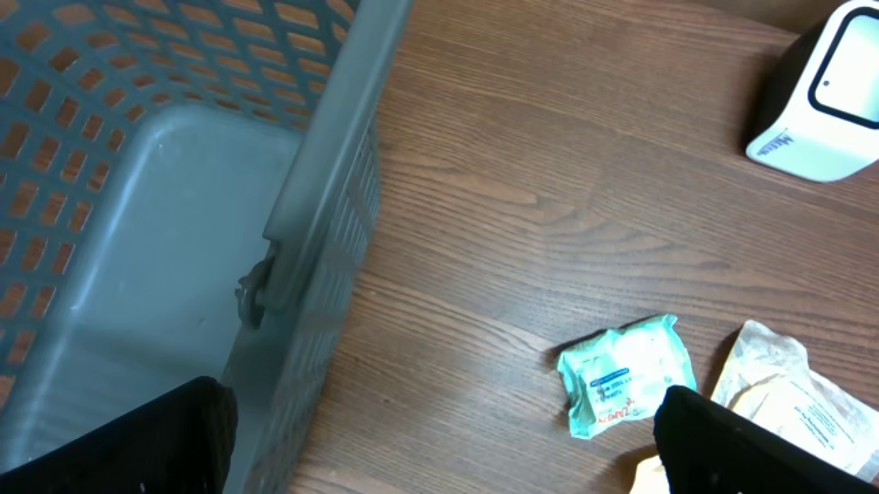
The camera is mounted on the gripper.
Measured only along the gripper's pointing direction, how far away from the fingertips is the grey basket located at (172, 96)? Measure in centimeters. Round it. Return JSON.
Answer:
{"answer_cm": 33}
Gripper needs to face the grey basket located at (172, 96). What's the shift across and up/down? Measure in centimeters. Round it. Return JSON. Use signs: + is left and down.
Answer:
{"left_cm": 23, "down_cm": -2}
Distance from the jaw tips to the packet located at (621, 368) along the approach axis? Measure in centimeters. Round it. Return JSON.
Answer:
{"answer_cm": 21}
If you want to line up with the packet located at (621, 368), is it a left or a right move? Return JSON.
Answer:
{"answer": "right"}
